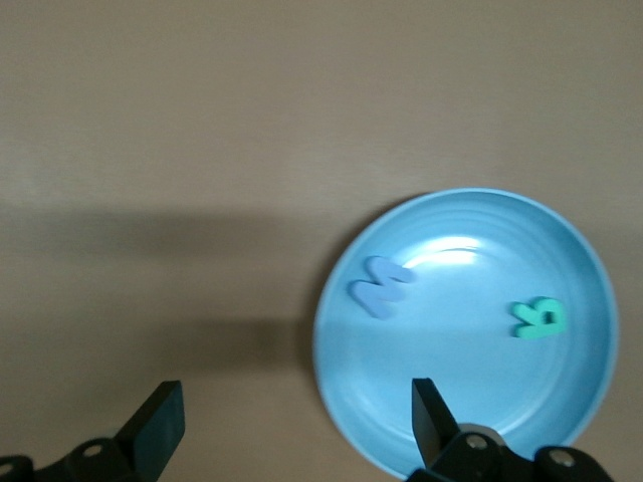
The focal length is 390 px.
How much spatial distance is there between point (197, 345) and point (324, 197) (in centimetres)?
13.0

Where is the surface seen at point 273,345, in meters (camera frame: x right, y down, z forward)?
(-0.033, 0.070, 0.262)

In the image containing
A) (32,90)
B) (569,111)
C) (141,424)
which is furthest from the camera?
(569,111)

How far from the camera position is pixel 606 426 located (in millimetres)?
284

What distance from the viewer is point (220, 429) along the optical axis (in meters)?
0.263

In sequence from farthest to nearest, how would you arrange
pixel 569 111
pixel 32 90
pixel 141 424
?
1. pixel 569 111
2. pixel 32 90
3. pixel 141 424

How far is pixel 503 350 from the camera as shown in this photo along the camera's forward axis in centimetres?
27.0

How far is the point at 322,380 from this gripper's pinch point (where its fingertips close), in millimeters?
80

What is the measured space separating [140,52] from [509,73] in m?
0.244

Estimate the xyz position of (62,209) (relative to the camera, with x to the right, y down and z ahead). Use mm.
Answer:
(-166, -21, 246)

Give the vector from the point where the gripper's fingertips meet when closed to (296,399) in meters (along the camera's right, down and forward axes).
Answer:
(-0.007, 0.048, 0.102)

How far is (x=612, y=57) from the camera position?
268 millimetres

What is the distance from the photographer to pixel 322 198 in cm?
25.8

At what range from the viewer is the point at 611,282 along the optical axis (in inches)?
10.95

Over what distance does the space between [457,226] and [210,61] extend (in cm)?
19.3

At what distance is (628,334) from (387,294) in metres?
0.187

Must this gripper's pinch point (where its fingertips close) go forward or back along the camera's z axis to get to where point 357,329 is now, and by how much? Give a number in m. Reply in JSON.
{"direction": "forward", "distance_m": 0.096}

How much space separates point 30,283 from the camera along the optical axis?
0.247 metres

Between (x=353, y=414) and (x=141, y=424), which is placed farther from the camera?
(x=353, y=414)

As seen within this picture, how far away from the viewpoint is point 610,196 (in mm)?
274

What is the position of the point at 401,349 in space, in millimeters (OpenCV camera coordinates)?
(53, 73, 265)

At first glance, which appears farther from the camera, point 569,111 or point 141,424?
point 569,111

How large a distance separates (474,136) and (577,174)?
80 millimetres

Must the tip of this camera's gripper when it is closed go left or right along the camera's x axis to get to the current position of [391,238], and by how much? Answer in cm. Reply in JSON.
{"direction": "right", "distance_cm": 5.5}

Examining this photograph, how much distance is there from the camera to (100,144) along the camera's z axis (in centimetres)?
24.5

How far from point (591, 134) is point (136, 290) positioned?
329mm
